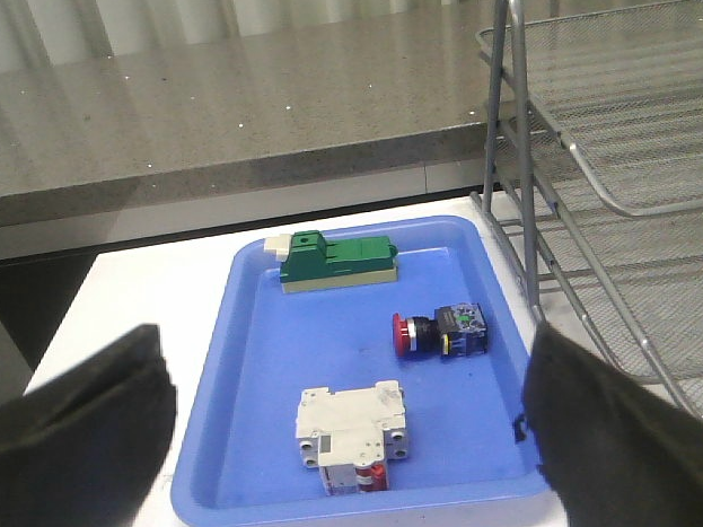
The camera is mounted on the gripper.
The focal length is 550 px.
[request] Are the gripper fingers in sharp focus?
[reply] No, they're blurry.
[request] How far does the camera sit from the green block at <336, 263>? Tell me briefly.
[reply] It's 55.3 cm away.
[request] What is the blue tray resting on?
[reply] A white surface.
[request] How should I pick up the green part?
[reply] Grip it gently across its narrow sides near the middle and lift it straight up.
